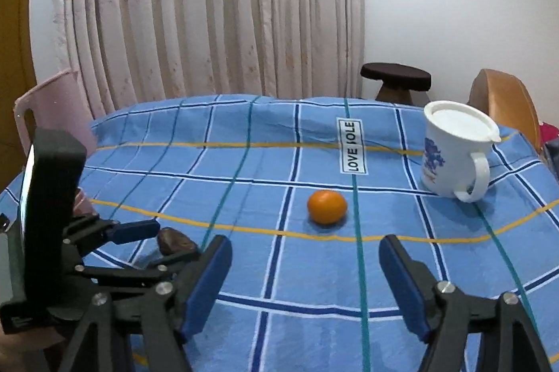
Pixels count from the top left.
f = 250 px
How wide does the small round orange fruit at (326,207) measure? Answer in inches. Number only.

1.6

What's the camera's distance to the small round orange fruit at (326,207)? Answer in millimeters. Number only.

234

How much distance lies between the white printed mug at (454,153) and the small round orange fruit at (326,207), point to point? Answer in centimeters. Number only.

15.0

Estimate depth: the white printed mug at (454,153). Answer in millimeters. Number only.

226

